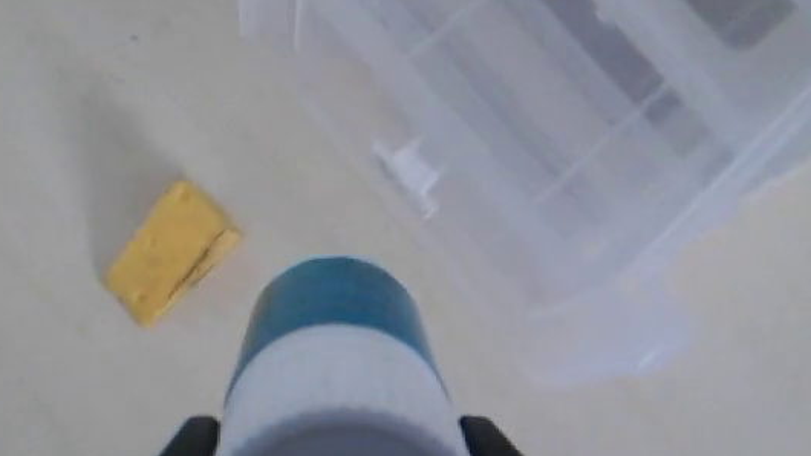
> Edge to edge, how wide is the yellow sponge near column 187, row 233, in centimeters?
4
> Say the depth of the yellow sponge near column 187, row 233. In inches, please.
14
